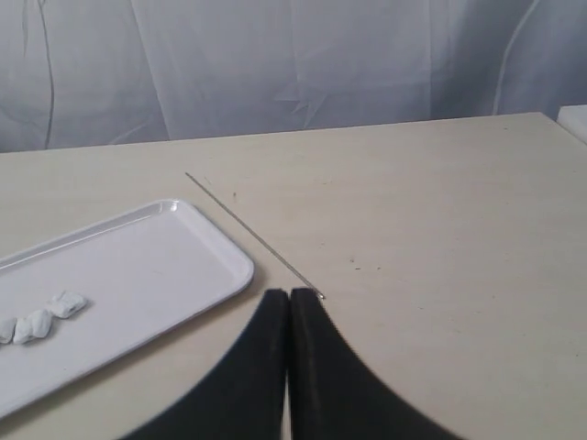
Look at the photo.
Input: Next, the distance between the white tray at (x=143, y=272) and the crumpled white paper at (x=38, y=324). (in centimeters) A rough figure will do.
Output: Approx. 9 cm.
